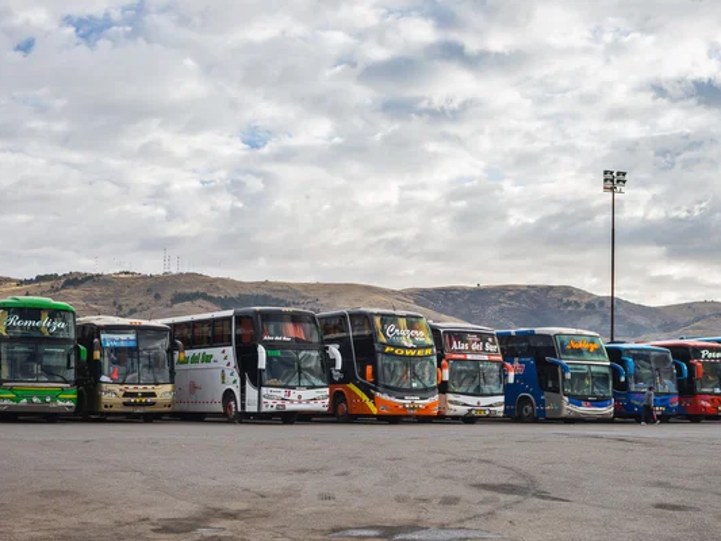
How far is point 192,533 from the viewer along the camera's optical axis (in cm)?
1008

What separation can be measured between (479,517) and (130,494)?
4.33 meters

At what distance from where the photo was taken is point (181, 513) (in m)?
11.4

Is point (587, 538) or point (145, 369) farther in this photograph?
point (145, 369)

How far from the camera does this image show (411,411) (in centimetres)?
3552

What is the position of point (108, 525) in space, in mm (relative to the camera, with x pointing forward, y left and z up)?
(10447, 2483, -2517)

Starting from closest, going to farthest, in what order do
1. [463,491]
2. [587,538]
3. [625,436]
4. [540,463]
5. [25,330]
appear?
[587,538] < [463,491] < [540,463] < [625,436] < [25,330]

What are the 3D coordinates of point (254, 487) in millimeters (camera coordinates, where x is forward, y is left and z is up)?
(13828, 1376, -2832)

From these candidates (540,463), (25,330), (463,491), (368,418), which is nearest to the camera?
(463,491)

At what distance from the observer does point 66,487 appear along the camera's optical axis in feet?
43.9

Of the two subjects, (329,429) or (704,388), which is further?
(704,388)

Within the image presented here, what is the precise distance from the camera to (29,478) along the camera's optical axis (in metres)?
14.4

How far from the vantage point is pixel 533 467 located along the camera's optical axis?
16910 millimetres

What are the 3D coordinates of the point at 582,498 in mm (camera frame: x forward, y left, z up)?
(12987, -2707, -2782)

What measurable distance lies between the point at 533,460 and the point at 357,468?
3426mm

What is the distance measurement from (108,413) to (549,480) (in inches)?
863

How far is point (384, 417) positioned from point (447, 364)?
386 cm

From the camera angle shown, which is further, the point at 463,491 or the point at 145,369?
the point at 145,369

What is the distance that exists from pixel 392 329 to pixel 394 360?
1108 millimetres

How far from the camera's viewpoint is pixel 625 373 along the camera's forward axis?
44136 mm

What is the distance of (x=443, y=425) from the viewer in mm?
36693

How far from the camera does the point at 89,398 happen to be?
3489 centimetres

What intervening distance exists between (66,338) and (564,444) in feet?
55.5
